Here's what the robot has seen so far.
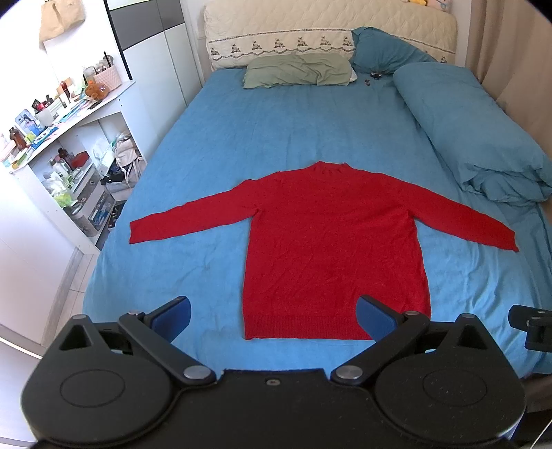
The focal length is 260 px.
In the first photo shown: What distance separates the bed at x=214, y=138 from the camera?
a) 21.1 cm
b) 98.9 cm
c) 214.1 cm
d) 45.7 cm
b
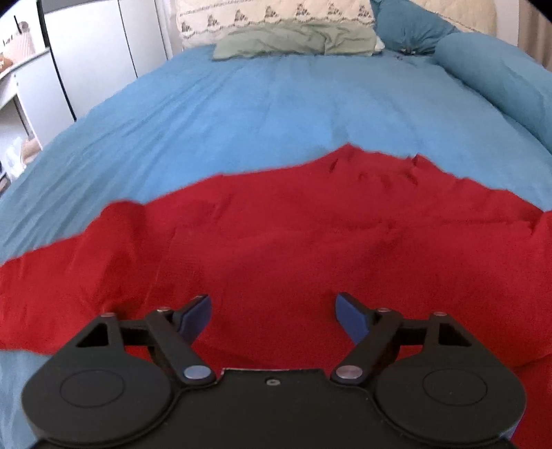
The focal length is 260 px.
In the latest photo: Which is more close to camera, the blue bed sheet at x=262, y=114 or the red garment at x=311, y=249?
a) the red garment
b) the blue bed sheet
a
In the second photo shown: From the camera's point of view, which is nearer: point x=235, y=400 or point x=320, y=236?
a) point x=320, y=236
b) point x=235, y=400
b
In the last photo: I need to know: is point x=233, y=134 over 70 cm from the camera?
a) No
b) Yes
a
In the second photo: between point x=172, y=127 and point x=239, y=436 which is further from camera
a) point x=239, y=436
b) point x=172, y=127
b
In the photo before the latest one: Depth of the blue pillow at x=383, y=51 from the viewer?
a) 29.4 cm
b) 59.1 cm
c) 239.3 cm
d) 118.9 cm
d
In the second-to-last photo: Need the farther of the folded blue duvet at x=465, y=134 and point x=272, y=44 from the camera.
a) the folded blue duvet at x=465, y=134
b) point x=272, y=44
b
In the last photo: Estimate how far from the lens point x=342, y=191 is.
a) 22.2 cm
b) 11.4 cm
a
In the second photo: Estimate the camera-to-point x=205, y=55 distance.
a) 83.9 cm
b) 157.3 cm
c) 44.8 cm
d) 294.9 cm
a
